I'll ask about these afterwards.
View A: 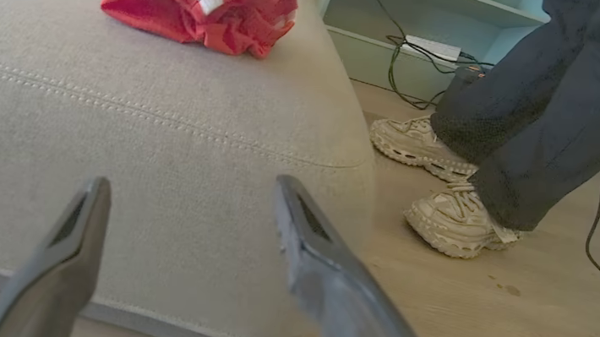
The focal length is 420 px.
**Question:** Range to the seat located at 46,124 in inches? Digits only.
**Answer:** 12.6

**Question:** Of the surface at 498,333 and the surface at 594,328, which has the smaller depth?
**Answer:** surface at 498,333

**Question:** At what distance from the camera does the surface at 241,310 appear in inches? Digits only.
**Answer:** 16.9

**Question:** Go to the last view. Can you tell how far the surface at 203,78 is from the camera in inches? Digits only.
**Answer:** 14.6

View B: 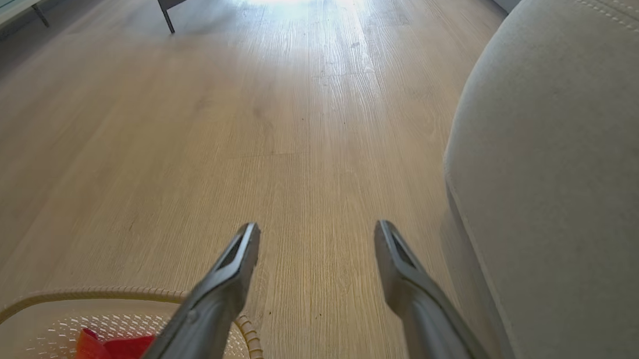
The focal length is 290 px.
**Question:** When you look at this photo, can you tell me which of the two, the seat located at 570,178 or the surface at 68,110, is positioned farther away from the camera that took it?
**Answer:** surface at 68,110

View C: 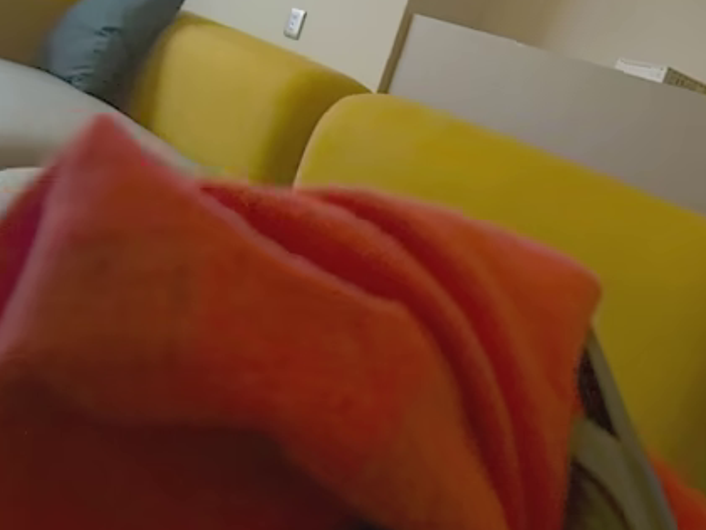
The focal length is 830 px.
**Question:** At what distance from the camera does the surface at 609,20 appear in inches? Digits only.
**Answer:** 68.9

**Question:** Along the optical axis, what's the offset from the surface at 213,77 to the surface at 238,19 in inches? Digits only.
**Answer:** 22.0

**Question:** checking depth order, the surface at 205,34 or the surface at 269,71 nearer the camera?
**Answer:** surface at 269,71

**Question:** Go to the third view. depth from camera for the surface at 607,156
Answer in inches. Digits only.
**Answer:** 54.0

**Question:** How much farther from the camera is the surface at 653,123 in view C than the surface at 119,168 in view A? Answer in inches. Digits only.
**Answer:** 38.0

